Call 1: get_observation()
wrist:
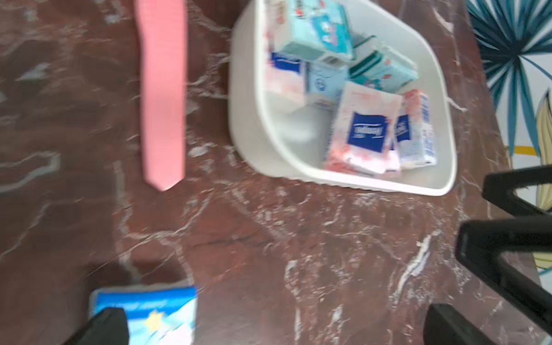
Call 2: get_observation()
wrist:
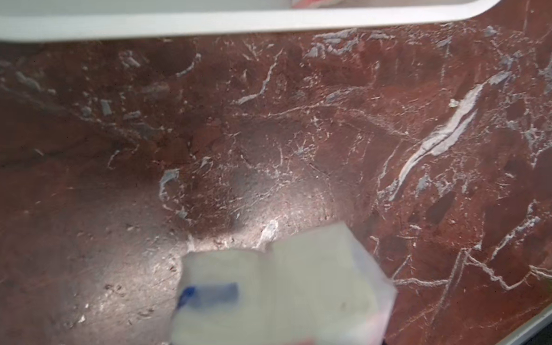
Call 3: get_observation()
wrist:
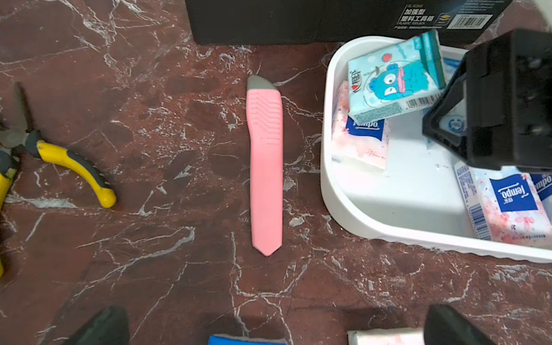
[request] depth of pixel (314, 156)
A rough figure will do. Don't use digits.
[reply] Thirty centimetres
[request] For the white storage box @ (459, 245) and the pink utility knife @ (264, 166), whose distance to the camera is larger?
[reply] The pink utility knife
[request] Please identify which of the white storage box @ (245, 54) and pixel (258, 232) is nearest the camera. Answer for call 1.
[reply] The white storage box @ (245, 54)
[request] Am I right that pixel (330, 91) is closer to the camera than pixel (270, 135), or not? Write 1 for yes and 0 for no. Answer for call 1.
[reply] 0
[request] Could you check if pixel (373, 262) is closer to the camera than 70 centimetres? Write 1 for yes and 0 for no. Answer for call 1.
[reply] 1
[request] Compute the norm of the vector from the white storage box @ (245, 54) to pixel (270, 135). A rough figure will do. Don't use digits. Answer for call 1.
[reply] Six centimetres
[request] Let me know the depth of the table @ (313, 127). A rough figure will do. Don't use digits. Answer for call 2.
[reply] Eighteen centimetres
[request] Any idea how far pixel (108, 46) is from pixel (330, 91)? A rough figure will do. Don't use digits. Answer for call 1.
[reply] Eighteen centimetres
